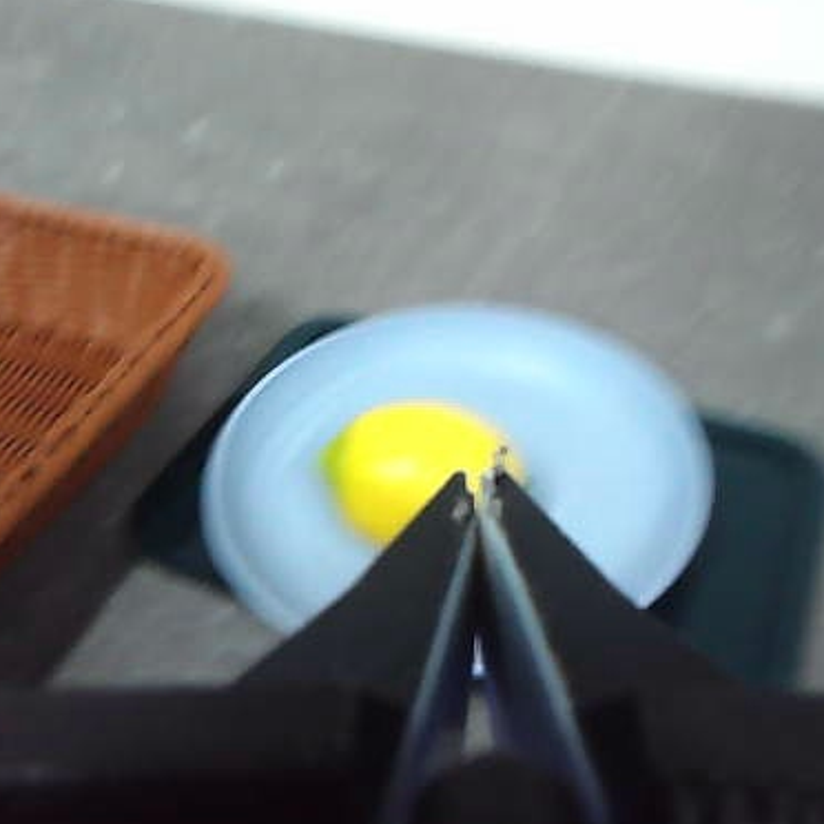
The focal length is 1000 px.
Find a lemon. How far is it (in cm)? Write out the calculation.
Pixel: (395, 457)
Edges: (336, 497), (490, 423)
Size in the image = sqrt((490 - 336)^2 + (497 - 423)^2) = 171 px
Actual size ≈ 6.3 cm
Distance from the camera = focal length * actual size / size in the image = 1000 * 6.3 / 171 = 36.8 cm
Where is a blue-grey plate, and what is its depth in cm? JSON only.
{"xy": [605, 435], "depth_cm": 43.2}
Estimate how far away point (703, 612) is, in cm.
37.2
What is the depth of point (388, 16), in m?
0.81
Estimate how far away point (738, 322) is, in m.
0.52
